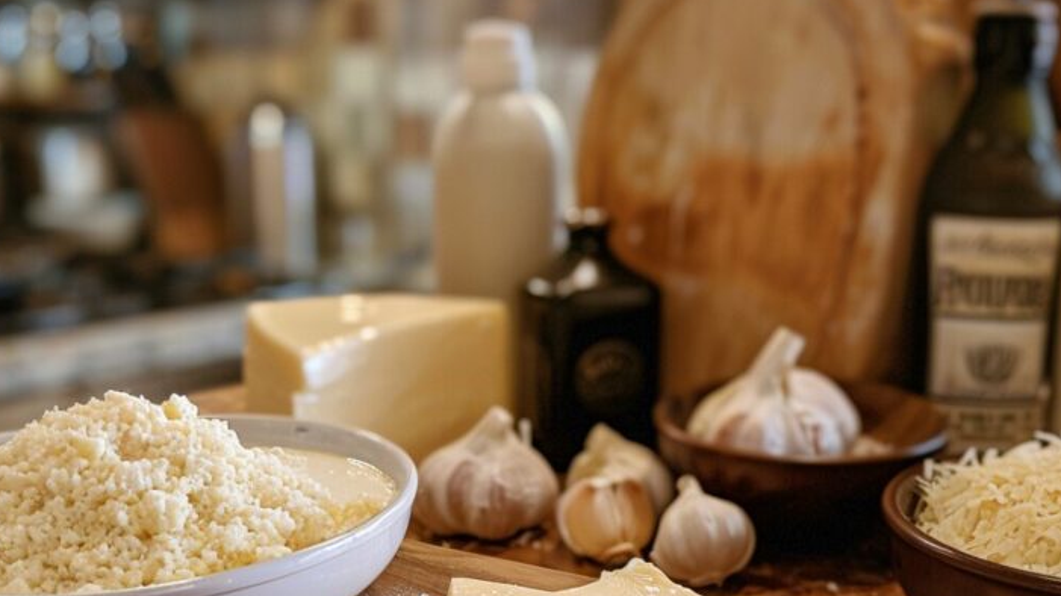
Q: Determine whether the white plastic bottle at (497, 170) is narrower than 2 inches.
A: no
Q: camera to the white plastic bottle at (497, 170) distance pls
Answer in inches. A rough figure will do. Digits only.
A: 34
Q: how long is the dark green bottle at (995, 236) actually, not in the image
Answer in inches. A rough figure will do. Digits only.
A: 8
Q: The dark green bottle at (995, 236) from the white plastic bottle at (497, 170), distance? Answer in inches. A rough figure will do. Digits only.
A: 10
Q: Would the dark green bottle at (995, 236) go between two walls 3.5 inches apart?
A: yes
